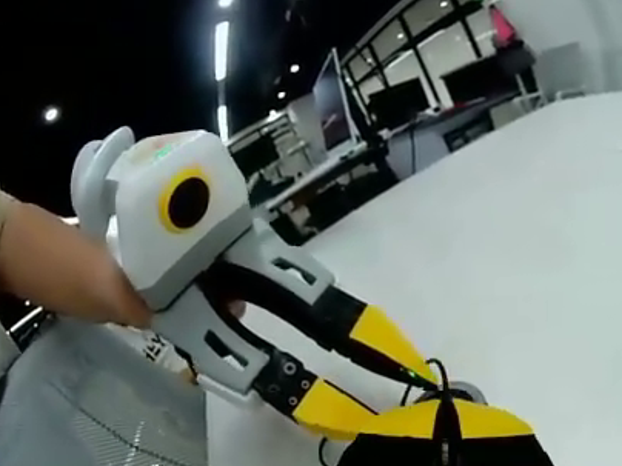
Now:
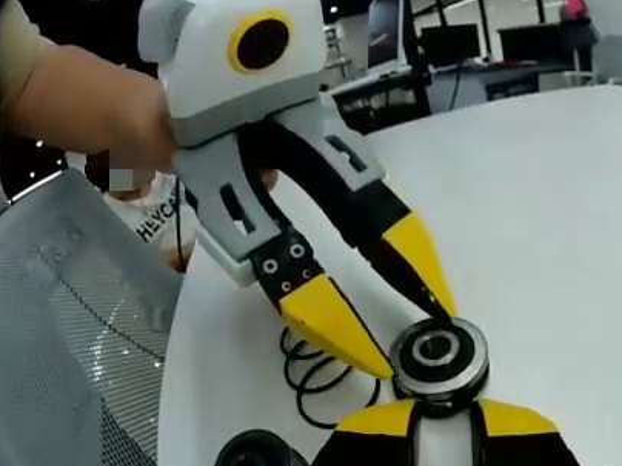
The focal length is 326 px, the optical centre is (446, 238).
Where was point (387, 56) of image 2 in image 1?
[341, 136]
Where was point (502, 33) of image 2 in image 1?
[445, 78]
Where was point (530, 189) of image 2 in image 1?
[500, 238]
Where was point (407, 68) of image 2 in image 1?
[362, 144]
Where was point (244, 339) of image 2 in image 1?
[275, 440]
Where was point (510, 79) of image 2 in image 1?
[464, 122]
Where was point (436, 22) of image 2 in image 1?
[379, 86]
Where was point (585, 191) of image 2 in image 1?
[551, 224]
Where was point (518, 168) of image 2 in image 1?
[485, 219]
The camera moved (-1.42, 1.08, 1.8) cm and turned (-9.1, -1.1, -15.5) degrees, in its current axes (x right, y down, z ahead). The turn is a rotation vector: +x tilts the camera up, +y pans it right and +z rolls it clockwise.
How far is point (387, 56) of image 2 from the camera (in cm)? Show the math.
Match in image 1: (341, 136)
Lens distortion: too large to triangulate
Depth by eye ≈ 66.4 cm
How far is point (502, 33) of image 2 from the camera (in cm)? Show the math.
Match in image 1: (445, 78)
Lens distortion: too large to triangulate
Depth by eye ≈ 289.4 cm
